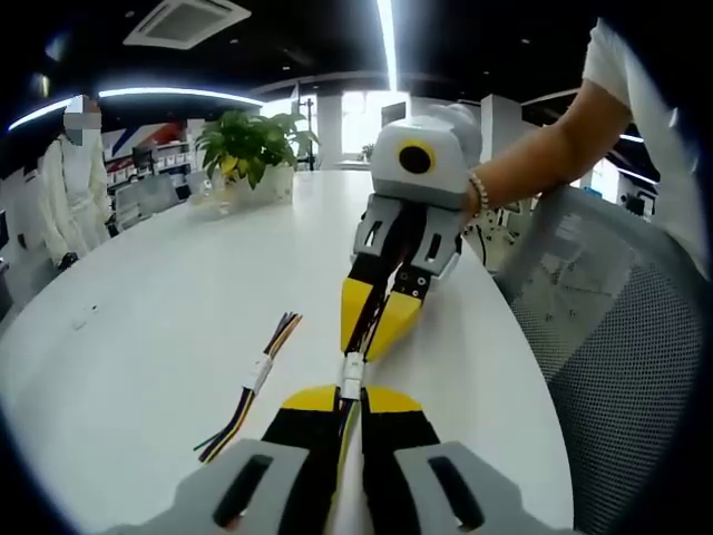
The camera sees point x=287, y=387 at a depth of 15 cm.
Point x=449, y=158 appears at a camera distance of 13 cm.
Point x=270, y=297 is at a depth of 25 cm.
